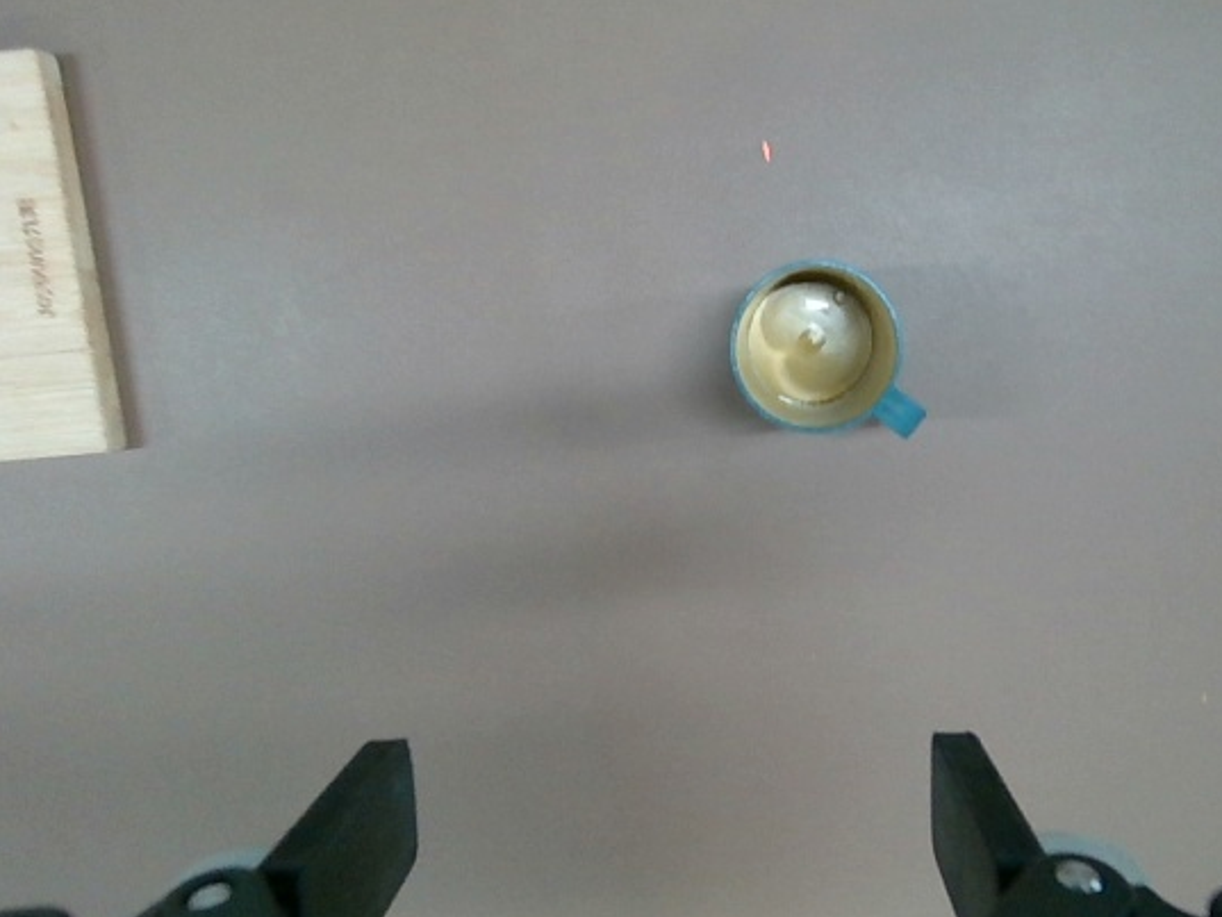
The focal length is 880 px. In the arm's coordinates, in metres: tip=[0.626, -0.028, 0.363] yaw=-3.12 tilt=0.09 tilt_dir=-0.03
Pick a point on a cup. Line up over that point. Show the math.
Cup: pixel (813, 331)
Where the gripper would land: (764, 463)
Gap right in the image ≈ 0.030 m
Gap up in the image ≈ 0.078 m
Image right, in the arm's axes = (cos(yaw), sin(yaw)) = (cos(-3.12), sin(-3.12)) = (-1.000, -0.022)
Image up, in the arm's axes = (-sin(yaw), cos(yaw)) = (0.022, -1.000)
Move = gap right × image right + gap up × image up = 0.030 × (-1.000, -0.022) + 0.078 × (0.022, -1.000) = (-0.028, -0.079) m
Target = tip + move = (0.626, -0.028) + (-0.028, -0.079) = (0.598, -0.107) m
Length of the move = √((-0.028)² + (-0.079)²) = 0.084 m
Lined up already (within 0.02 m)? 0.084 ≥ 0.02, so no
